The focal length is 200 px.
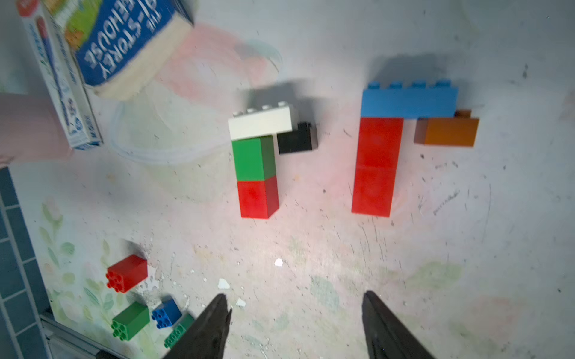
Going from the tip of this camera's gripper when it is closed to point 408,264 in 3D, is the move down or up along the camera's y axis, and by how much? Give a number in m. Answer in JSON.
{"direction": "down", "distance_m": 0.027}

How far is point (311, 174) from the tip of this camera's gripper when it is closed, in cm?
14.4

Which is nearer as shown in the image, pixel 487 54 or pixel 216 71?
pixel 487 54

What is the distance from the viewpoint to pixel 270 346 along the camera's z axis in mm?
296

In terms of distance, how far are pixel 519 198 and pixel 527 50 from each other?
0.109m

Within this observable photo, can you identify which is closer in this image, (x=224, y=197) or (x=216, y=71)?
(x=216, y=71)

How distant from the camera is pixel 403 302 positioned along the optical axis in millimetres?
224

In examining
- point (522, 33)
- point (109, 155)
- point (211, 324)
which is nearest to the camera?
point (211, 324)

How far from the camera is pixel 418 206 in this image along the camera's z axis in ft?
0.649

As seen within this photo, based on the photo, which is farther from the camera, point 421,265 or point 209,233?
point 209,233

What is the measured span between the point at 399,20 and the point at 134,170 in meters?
0.365

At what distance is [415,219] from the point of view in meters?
0.201

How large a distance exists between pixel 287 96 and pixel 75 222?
17.72 inches

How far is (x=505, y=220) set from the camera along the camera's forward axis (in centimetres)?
18.0

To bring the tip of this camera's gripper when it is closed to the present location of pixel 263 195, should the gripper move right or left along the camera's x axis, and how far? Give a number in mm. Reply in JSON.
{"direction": "left", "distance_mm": 28}

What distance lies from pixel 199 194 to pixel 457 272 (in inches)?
12.04

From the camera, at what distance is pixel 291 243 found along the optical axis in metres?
0.248

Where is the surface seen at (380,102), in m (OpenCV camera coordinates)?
(0.071, -0.062, 0.160)

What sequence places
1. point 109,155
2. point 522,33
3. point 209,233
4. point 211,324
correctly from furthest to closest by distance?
point 109,155, point 209,233, point 522,33, point 211,324

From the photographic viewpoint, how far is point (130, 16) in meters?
0.206

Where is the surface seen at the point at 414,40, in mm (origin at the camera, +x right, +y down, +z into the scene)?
(106, -115, 172)

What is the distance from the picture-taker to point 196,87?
24.1cm

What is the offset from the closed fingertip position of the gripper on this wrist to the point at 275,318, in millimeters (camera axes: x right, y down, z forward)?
(-22, 123, 187)

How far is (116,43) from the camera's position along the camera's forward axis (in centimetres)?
21.6

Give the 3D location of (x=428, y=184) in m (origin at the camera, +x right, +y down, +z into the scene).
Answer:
(0.130, -0.001, 0.191)

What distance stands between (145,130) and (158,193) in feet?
0.273

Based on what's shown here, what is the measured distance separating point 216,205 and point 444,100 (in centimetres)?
25.8
